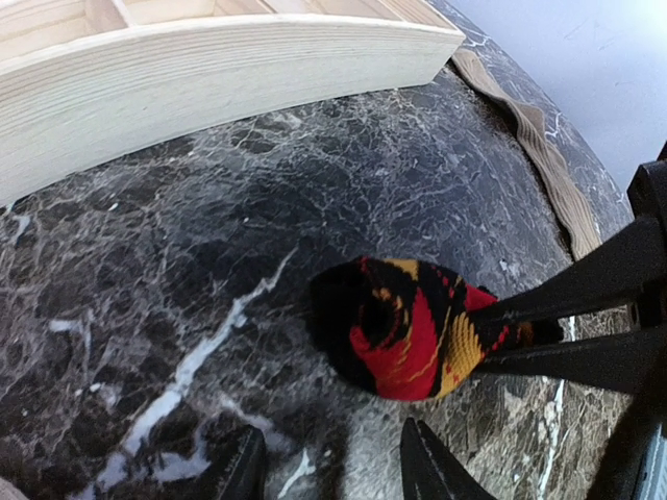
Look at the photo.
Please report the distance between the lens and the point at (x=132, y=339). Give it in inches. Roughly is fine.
~4 in
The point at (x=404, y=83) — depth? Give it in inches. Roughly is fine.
~9 in
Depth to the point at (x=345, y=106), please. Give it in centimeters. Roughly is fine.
~19 cm
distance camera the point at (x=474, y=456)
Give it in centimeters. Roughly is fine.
~12 cm
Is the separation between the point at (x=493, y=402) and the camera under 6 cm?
no
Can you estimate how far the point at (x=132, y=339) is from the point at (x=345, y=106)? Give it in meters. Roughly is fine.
~0.16 m
